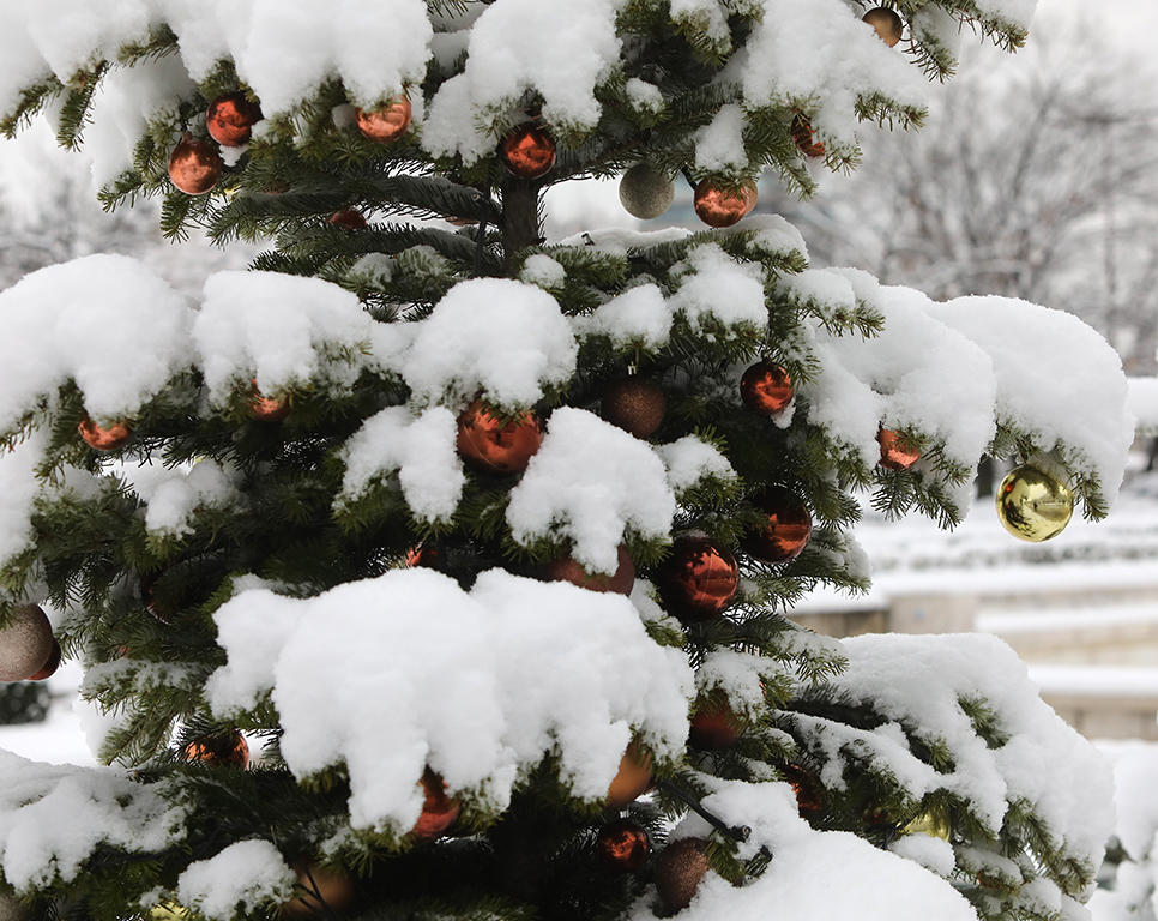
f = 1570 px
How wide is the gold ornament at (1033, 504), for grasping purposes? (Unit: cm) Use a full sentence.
A gripper closing on the gold ornament at (1033, 504) needs an opening of about 8.3 centimetres.
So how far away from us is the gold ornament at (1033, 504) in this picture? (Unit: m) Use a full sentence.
In camera coordinates, the gold ornament at (1033, 504) has a depth of 1.658 metres.
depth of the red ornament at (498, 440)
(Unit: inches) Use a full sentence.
From where the picture was taken, the red ornament at (498, 440) is about 54.5 inches away.
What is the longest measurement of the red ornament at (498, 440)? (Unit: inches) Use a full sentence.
The true length of the red ornament at (498, 440), not its pixel size, is 2.8 inches.
